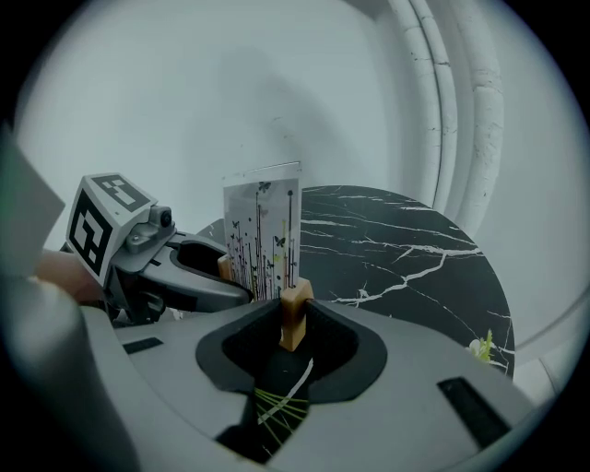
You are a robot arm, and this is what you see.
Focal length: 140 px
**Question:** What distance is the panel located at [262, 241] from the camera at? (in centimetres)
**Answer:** approximately 11.8 cm

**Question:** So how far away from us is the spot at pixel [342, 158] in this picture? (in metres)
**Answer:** approximately 0.530 m

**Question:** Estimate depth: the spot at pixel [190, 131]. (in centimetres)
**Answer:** approximately 37.3 cm

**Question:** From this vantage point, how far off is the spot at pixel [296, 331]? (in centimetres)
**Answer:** approximately 10.9 cm

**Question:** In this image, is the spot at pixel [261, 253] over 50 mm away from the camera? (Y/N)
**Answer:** Y

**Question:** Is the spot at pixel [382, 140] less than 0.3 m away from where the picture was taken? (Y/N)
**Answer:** N

